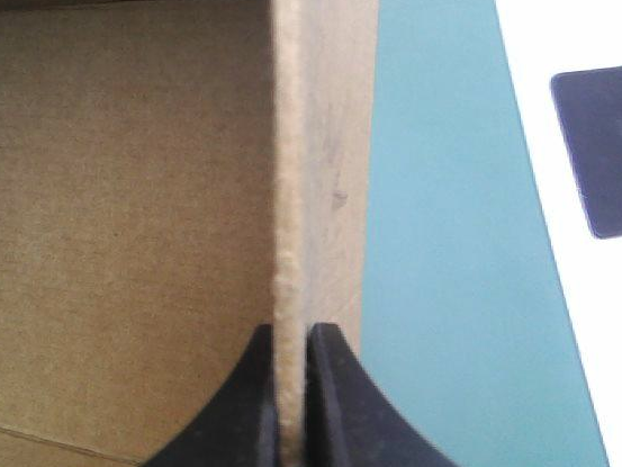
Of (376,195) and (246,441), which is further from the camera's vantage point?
(376,195)

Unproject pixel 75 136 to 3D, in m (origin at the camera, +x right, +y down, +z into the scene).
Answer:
(-0.083, -0.034, 0.193)

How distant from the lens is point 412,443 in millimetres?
77

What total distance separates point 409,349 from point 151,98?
0.847 ft

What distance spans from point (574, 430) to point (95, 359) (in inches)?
12.10

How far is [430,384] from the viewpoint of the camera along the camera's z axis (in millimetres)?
372

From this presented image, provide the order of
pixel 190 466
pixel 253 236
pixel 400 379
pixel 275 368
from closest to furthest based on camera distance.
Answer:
pixel 190 466 → pixel 275 368 → pixel 253 236 → pixel 400 379

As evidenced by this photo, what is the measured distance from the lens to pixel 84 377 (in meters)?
0.207

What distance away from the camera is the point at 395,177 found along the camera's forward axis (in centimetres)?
40.5

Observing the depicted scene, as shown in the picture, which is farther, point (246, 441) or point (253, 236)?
point (253, 236)

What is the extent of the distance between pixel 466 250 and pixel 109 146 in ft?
0.901

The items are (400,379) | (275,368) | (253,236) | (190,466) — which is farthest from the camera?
(400,379)

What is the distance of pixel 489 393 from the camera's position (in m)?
0.372

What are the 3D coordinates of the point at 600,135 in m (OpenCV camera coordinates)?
(0.216, -0.073, 0.425)

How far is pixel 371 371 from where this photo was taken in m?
0.373

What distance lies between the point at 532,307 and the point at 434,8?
9.43 inches

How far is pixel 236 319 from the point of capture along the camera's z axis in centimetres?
18.6

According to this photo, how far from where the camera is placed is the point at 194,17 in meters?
0.176

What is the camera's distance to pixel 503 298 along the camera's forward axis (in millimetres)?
387

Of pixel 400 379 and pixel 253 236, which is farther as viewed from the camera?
pixel 400 379

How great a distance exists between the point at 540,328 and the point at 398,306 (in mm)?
95

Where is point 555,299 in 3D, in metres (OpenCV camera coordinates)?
(0.166, 0.045, 0.390)

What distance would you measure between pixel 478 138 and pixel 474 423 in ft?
0.651
